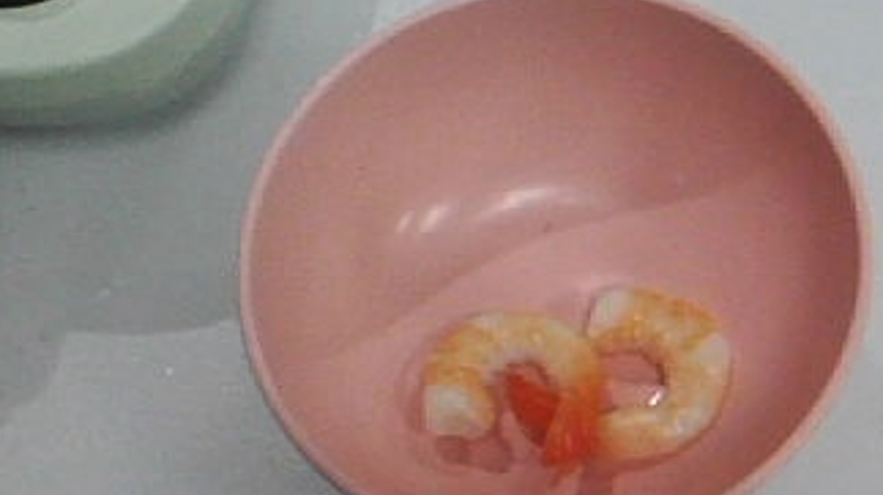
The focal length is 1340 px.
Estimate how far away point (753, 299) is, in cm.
32.0
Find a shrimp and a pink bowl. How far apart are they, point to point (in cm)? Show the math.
Shrimp: pixel (641, 321), depth ≈ 32.7 cm
Pink bowl: pixel (531, 149), depth ≈ 33.8 cm
Gap across the image ≈ 5.1 cm
Depth gap = 33.8 − 32.7 = 1.1 cm
Straight-line distance = √(gap across the image² + depth gap²) = √(5.1² + 1.1²) = 5.2 cm
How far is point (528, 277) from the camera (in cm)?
33.8
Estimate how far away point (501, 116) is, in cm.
33.1
